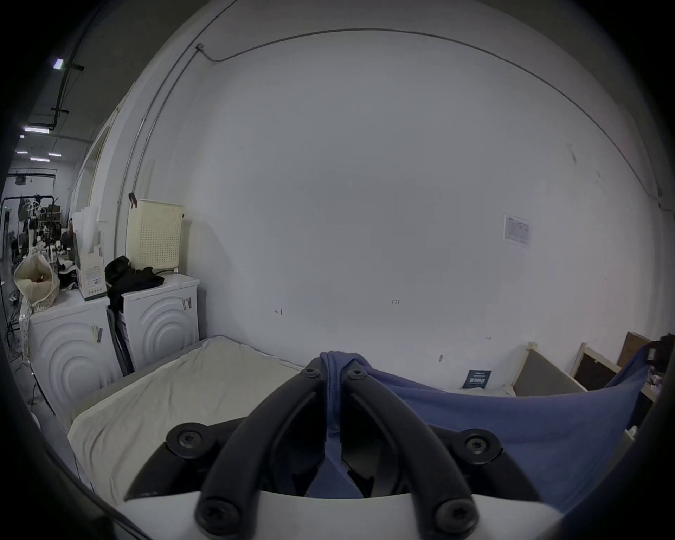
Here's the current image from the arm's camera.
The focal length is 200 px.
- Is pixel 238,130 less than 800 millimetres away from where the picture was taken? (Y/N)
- N
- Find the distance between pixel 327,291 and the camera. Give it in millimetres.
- Estimated at 1074 millimetres.
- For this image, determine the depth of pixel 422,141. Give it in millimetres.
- It's about 896 millimetres away.
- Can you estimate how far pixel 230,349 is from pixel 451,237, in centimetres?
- Estimated: 137.7 centimetres.
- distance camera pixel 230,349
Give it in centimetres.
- Roughly 101.0 centimetres from the viewpoint.
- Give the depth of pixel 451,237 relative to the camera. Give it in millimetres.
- It's roughly 920 millimetres from the lens.
